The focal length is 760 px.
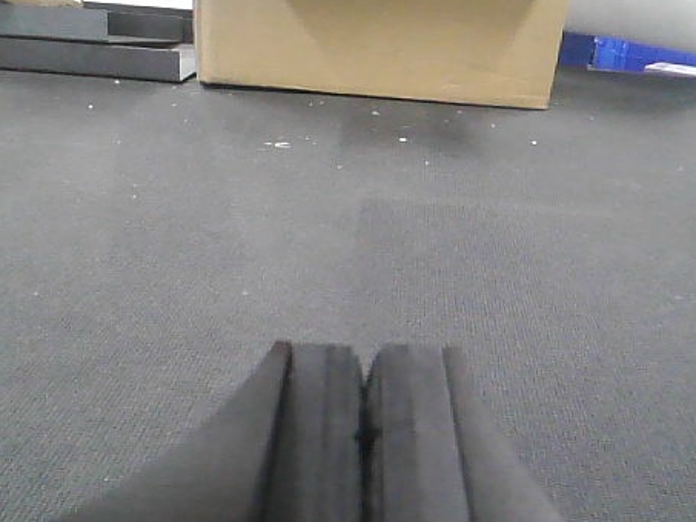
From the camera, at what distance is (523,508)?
0.078m

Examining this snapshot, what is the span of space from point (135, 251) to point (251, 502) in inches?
17.21

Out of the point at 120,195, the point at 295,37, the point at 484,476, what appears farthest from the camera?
the point at 295,37

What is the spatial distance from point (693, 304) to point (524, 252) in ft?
0.367

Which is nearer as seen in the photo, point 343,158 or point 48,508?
point 48,508

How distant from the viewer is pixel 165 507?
0.237ft

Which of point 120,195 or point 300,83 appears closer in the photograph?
point 120,195

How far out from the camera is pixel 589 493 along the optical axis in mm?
312

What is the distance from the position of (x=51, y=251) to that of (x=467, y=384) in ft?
1.406

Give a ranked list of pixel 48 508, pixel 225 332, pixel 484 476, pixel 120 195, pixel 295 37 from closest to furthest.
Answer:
1. pixel 484 476
2. pixel 48 508
3. pixel 225 332
4. pixel 120 195
5. pixel 295 37

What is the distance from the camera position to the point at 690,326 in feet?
1.474

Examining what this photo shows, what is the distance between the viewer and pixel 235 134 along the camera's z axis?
0.753m

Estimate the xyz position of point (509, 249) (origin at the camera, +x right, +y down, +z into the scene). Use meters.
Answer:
(0.114, -0.008, 0.536)

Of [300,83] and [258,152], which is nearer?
[258,152]

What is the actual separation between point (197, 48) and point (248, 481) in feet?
2.920

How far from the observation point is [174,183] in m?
0.614

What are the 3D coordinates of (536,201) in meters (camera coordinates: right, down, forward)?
(0.157, -0.049, 0.630)

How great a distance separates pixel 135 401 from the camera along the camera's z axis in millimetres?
345

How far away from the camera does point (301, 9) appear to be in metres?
0.887

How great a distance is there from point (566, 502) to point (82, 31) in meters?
0.834

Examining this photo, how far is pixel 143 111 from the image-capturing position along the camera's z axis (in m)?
0.812

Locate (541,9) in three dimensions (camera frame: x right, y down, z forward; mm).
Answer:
(233, -302, 905)

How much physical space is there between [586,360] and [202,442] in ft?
1.148
